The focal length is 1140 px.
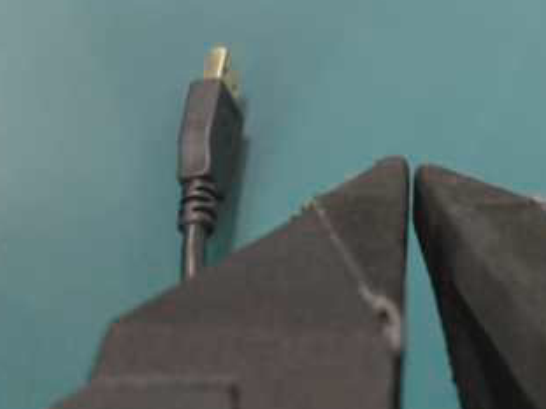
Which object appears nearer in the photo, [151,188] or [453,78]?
[151,188]

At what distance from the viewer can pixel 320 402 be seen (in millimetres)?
73

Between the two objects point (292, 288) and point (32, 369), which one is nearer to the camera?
point (292, 288)

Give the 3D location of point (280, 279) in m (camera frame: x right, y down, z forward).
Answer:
(0.001, 0.006, 0.093)

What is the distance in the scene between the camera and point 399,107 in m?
0.295

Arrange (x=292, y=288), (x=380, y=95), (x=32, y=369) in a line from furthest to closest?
(x=380, y=95) > (x=32, y=369) > (x=292, y=288)

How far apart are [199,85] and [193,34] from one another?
4.0 cm

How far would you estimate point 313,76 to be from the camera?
29.5 cm

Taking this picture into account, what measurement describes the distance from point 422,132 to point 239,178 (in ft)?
0.169

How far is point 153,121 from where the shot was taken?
0.910 feet

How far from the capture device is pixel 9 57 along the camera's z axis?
28.1cm

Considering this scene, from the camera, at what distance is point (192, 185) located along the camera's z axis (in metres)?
0.246

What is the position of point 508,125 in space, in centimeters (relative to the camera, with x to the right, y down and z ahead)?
(6.2, -2.1, 29.8)

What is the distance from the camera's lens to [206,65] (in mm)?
268

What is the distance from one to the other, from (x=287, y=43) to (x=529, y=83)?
0.067 meters

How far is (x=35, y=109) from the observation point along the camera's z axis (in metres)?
0.274

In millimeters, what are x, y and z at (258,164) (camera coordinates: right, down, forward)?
(-3, -10, 276)

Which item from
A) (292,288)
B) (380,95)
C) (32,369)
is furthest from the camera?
(380,95)

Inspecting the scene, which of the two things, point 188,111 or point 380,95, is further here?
point 380,95

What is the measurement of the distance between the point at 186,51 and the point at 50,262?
71 millimetres

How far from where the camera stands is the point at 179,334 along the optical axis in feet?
0.263

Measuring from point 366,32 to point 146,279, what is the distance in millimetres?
99

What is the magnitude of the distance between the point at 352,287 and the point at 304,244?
1.4 cm
